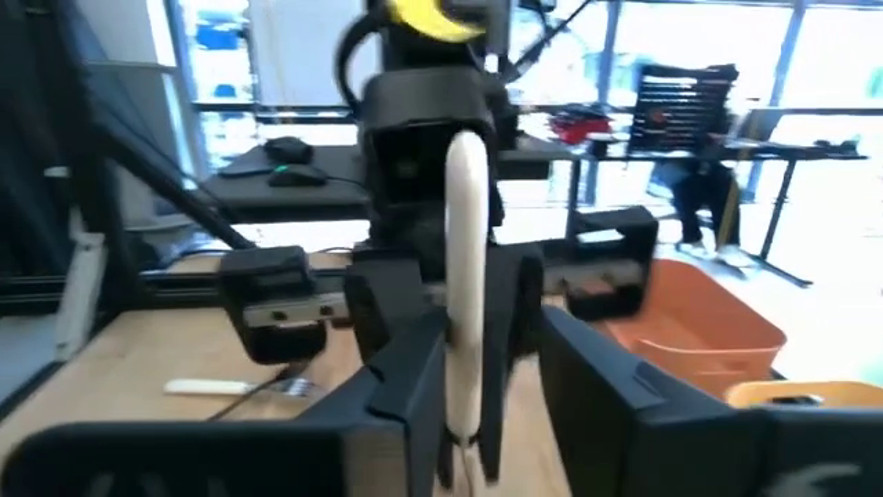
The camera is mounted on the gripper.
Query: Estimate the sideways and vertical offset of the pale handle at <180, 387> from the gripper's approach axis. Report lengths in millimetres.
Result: Go 278 millimetres left and 226 millimetres down.
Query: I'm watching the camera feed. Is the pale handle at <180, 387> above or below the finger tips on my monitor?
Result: In the image, the pale handle at <180, 387> is below the finger tips.
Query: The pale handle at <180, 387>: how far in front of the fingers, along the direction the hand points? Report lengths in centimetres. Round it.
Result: Approx. 27 centimetres.
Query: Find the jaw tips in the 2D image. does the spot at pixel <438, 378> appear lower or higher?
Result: In the 2D image, the spot at pixel <438, 378> appears lower than the jaw tips.
